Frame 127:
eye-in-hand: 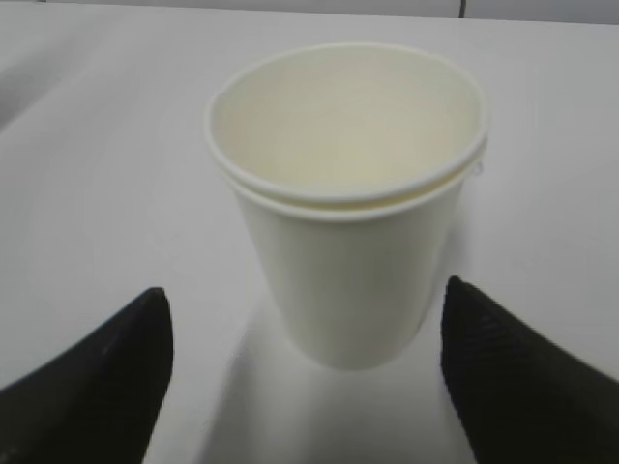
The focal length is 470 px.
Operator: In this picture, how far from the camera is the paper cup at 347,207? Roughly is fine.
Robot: 10 cm, roughly.
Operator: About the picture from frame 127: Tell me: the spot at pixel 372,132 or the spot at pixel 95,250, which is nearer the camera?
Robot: Pretty sure it's the spot at pixel 372,132.
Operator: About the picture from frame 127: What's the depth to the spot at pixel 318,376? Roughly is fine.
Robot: The camera is 16 cm from the spot at pixel 318,376.
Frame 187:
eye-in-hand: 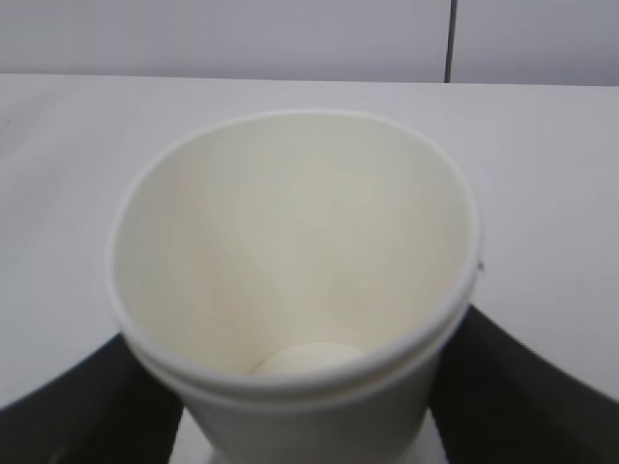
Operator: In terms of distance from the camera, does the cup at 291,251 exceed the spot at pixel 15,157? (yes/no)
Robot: no
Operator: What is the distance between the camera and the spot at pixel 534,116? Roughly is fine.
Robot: It's roughly 28 cm from the lens.
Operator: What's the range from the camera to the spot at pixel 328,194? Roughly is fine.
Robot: The depth is 12 cm.
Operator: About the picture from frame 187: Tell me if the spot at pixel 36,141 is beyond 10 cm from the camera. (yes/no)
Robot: yes
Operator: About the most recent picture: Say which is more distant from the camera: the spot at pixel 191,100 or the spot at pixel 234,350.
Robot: The spot at pixel 191,100 is farther.
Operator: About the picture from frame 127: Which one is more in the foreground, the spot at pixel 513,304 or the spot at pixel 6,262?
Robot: The closer one is the spot at pixel 513,304.
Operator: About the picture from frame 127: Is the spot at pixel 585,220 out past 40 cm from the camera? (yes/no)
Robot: no
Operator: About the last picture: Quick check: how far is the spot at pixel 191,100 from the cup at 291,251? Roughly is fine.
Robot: 25 cm
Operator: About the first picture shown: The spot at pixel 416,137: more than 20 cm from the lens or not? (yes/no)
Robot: no
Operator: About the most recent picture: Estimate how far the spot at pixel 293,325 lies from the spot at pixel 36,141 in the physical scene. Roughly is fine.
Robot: The distance is about 26 cm.
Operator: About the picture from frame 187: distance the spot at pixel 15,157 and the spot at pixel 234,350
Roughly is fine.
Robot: They're about 25 cm apart.
